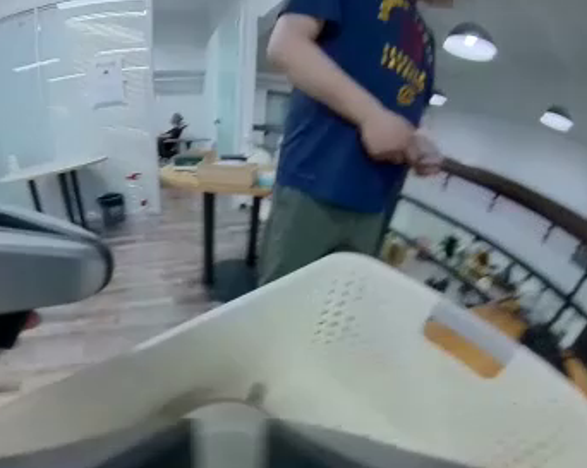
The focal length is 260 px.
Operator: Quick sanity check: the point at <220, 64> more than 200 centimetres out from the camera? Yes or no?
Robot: Yes.
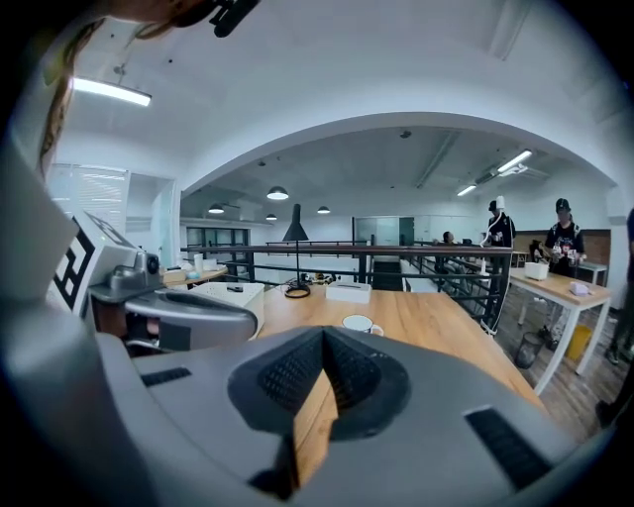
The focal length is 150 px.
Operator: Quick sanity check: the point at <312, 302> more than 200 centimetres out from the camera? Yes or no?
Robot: No.
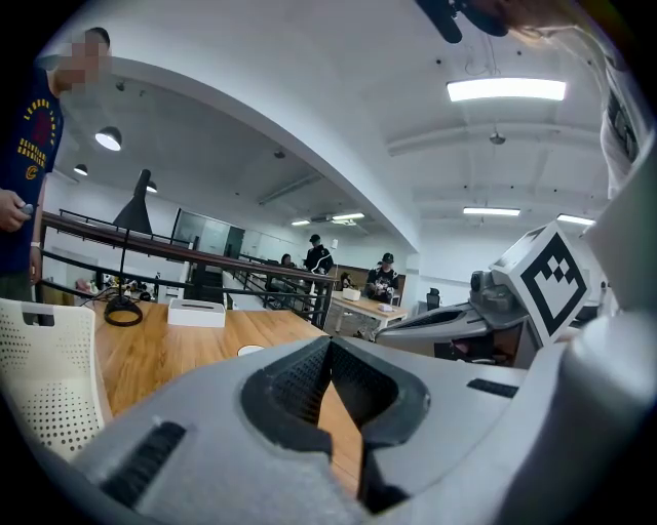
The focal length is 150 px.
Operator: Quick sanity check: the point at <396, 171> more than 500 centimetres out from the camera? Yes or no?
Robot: No.
